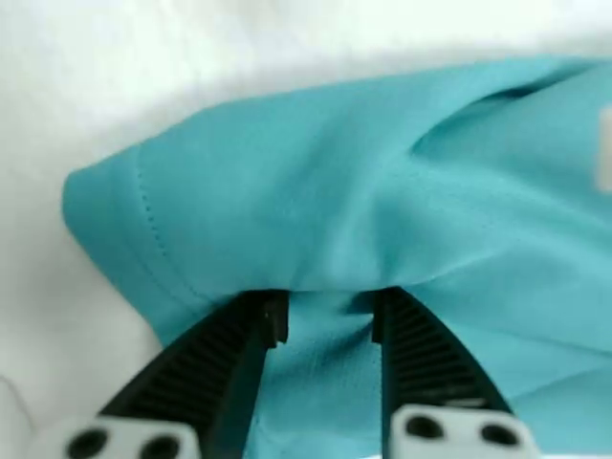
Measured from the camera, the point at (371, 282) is 12.9cm away.
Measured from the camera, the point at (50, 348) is 14.9cm away.
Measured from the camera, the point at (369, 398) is 14.5cm away.
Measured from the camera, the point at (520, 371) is 15.2cm away.
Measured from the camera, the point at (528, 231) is 12.6cm away.
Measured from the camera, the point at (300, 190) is 11.8cm away.
